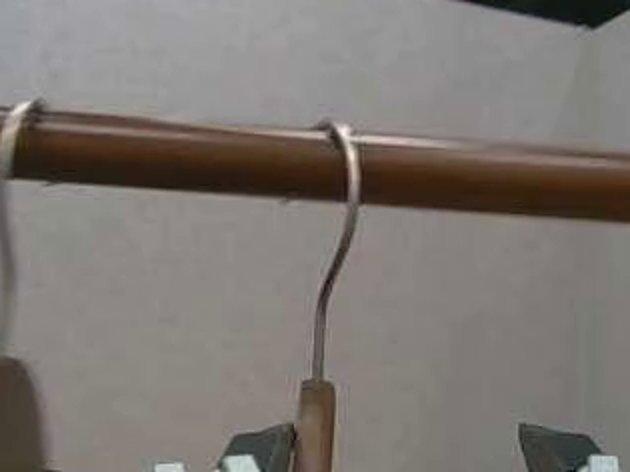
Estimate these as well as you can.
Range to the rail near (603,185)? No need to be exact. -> 25 cm
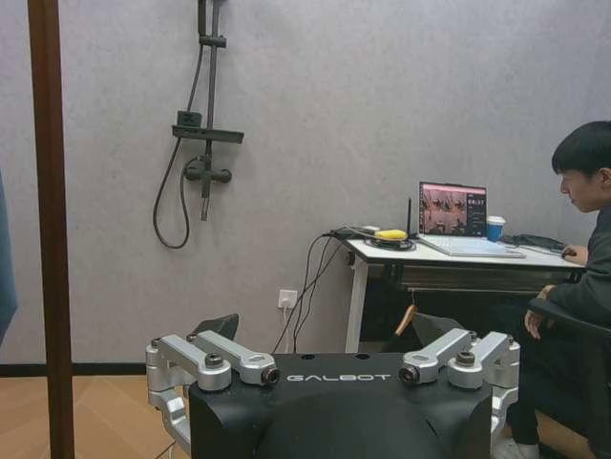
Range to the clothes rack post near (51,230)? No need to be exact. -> 82 cm
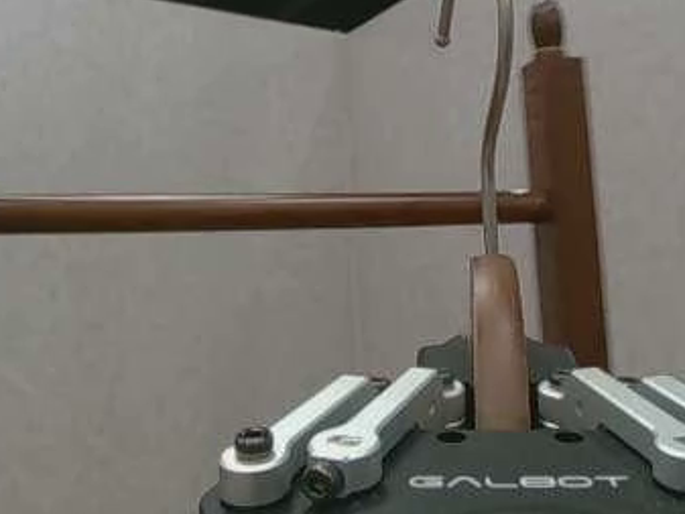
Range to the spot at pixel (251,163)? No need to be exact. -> 235 cm
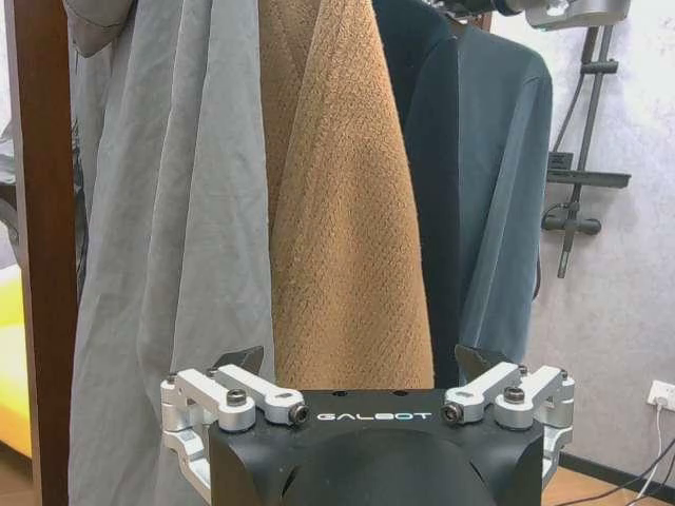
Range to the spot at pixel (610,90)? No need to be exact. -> 141 cm
